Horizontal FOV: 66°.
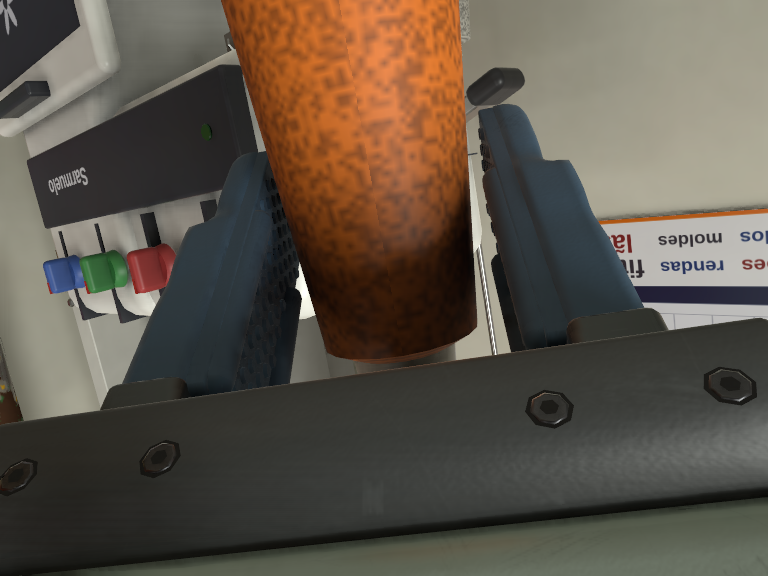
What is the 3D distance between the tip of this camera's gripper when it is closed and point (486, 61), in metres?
0.600

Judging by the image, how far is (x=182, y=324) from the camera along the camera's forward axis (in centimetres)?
9.9

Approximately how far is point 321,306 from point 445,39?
0.189ft

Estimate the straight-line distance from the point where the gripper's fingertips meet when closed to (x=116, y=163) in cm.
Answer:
21.1

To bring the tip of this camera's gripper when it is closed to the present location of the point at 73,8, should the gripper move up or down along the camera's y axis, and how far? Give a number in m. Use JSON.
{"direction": "up", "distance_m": 0.100}

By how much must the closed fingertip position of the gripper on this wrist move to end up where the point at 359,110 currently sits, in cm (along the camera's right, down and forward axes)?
(-0.4, -0.4, -4.5)

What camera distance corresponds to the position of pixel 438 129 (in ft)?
0.367

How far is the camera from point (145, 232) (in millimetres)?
305

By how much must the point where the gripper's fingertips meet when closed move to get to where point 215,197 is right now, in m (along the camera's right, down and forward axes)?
(-0.075, -0.013, 0.114)

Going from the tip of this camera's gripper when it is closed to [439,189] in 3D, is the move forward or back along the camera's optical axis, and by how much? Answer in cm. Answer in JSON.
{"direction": "back", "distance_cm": 3.7}

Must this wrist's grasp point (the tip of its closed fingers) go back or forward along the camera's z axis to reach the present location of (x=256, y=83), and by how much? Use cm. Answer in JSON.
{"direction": "back", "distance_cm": 3.8}

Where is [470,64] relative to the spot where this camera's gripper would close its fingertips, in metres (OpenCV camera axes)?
(0.103, -0.238, 0.553)

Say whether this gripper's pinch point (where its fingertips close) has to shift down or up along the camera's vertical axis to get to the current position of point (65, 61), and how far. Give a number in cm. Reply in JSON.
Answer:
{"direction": "up", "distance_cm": 8.3}

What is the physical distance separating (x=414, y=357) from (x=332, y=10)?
2.65 inches

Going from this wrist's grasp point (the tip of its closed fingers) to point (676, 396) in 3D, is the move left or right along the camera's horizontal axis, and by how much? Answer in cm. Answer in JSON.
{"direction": "right", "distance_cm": 2.9}

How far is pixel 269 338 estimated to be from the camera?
0.121 metres

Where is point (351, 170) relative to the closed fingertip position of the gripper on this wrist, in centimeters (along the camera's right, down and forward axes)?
(-0.6, 0.6, -4.2)

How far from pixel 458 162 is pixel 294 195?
0.033 meters

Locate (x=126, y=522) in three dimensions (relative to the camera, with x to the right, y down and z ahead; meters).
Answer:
(-0.027, 0.024, 0.061)

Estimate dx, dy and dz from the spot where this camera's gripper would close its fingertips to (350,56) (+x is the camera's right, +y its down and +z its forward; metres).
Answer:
(-0.006, -0.012, -0.048)
